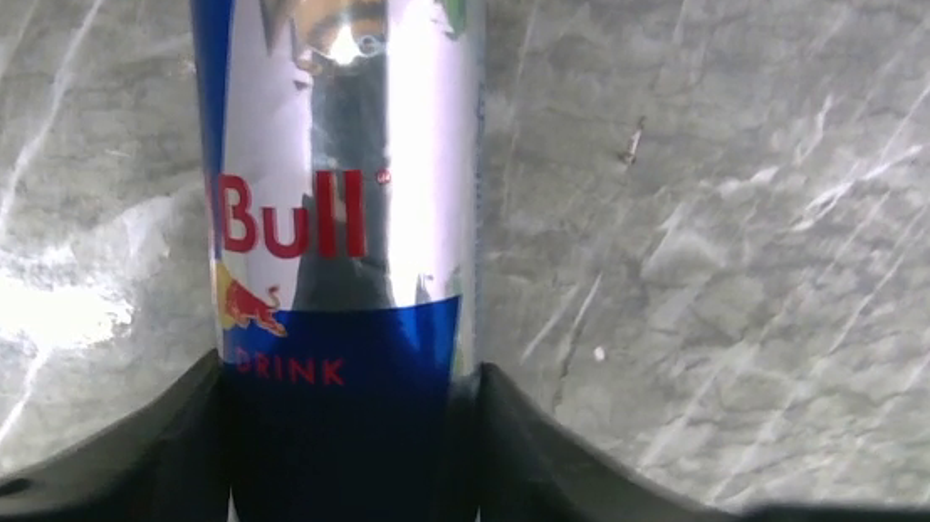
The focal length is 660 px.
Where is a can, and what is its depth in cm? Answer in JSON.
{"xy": [338, 0], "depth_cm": 9.7}
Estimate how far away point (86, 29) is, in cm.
13.5
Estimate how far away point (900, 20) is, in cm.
17.6
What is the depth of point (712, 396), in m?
0.191
